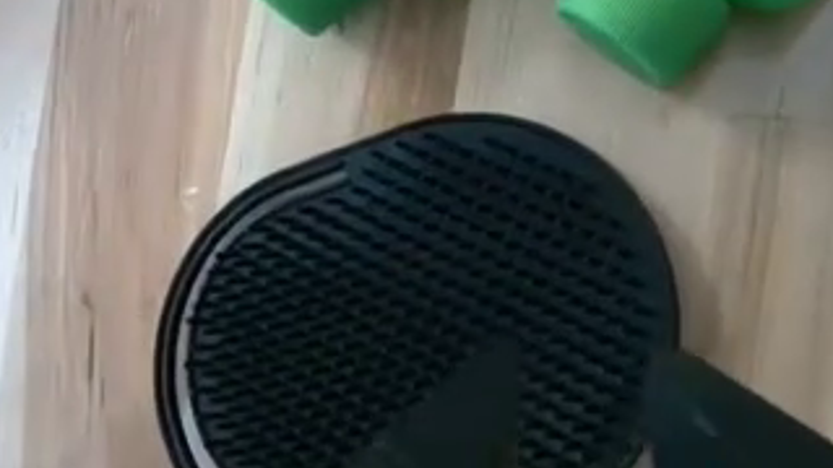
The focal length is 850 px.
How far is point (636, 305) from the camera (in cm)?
14.2
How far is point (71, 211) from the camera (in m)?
0.173
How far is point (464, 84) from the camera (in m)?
0.154
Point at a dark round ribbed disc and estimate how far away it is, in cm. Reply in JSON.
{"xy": [420, 326], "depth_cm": 15.0}
